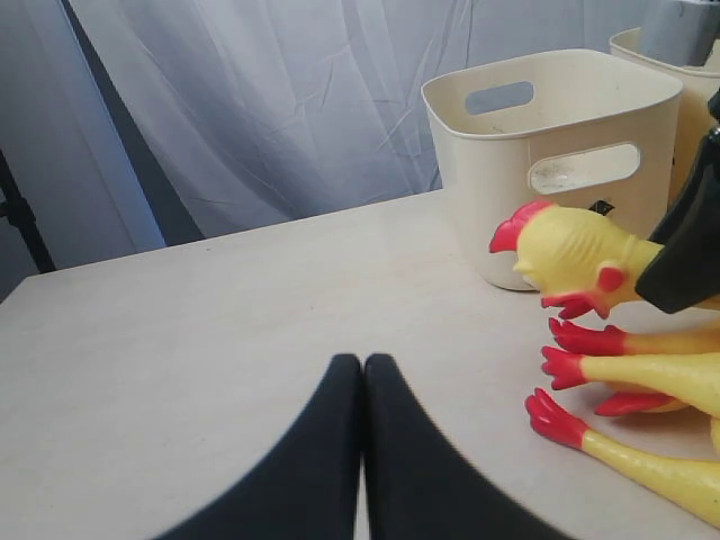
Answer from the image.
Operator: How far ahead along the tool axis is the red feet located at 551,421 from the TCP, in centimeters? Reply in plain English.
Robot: Along where the gripper points, the separation between its tips and the red feet located at 551,421 is 16.5 cm.
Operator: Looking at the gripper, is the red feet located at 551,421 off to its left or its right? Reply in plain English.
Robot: Measured against the claw, the red feet located at 551,421 lies right.
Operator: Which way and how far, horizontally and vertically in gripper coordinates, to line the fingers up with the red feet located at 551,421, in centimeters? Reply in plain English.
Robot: To line the gripper up with the red feet located at 551,421 in its own frame, it should move 11.0 cm to the right and 13.6 cm down.
